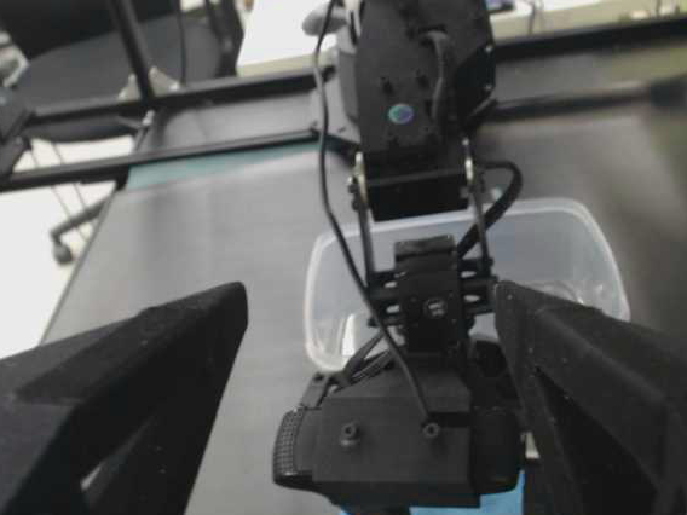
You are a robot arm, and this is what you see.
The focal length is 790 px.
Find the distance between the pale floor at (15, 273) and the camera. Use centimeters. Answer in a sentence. The distance from the camera to the pale floor at (15, 273) is 189 cm.
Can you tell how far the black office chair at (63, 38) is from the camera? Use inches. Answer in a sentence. From the viewpoint of this photo, the black office chair at (63, 38) is 71 in away.
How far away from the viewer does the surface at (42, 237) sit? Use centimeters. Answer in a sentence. The surface at (42, 237) has a depth from the camera of 198 cm.
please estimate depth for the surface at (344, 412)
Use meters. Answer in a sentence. The depth of the surface at (344, 412) is 0.28 m.
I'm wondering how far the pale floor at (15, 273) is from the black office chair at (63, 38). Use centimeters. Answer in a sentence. The estimated distance from the pale floor at (15, 273) to the black office chair at (63, 38) is 56 cm.
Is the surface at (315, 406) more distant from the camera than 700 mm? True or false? False
